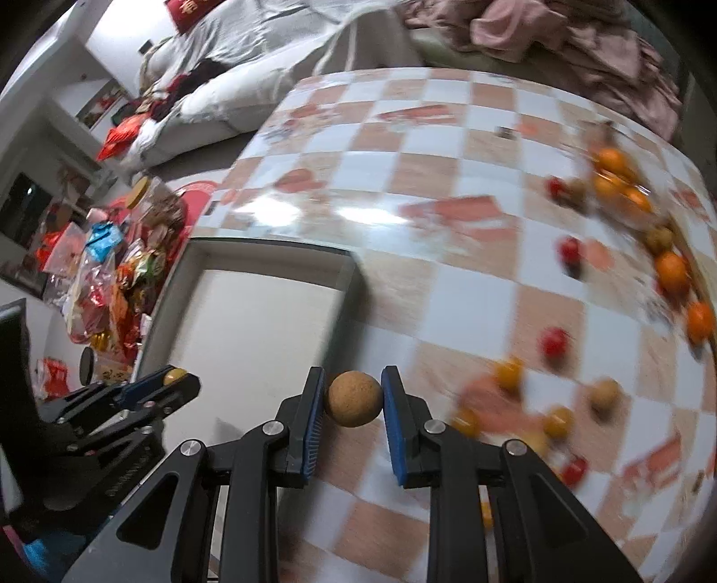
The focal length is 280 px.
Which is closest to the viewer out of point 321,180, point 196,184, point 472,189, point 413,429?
point 413,429

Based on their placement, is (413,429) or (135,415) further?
(135,415)

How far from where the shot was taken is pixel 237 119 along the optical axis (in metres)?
1.050

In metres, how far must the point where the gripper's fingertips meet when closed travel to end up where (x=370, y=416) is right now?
0.025

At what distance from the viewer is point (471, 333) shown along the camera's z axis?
0.185 meters

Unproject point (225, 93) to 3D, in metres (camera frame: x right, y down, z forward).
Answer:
(-0.605, -1.014, 0.918)

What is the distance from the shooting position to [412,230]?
22.7 cm

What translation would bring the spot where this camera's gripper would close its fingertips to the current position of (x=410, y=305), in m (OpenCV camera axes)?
(0.043, -0.037, 0.077)

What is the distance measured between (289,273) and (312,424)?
0.186 meters

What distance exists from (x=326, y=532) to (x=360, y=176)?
13.05 inches

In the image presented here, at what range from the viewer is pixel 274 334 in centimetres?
23.0

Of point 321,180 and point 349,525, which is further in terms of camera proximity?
point 321,180

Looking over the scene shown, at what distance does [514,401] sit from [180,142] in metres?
2.032

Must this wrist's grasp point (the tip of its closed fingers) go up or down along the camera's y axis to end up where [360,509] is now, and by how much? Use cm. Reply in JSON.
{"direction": "down", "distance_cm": 11.4}

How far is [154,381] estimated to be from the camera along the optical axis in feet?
0.529

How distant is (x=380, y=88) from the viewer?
1.069ft

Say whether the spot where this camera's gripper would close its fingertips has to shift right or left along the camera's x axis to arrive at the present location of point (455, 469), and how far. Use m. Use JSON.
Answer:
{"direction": "right", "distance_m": 0.024}

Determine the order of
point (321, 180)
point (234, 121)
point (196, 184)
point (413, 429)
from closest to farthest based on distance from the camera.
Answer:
point (413, 429) → point (321, 180) → point (196, 184) → point (234, 121)

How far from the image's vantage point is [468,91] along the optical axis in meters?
0.274

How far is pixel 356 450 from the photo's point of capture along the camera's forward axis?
0.595 feet

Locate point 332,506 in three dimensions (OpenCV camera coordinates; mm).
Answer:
(-15, 153, 170)

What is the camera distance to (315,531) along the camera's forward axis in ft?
0.540

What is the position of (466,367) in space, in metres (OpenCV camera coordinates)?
(0.080, 0.043, 0.179)

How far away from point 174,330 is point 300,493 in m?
0.225

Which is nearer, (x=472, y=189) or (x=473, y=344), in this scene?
(x=473, y=344)

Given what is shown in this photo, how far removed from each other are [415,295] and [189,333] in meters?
0.236

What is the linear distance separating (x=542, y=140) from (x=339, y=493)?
1.333ft
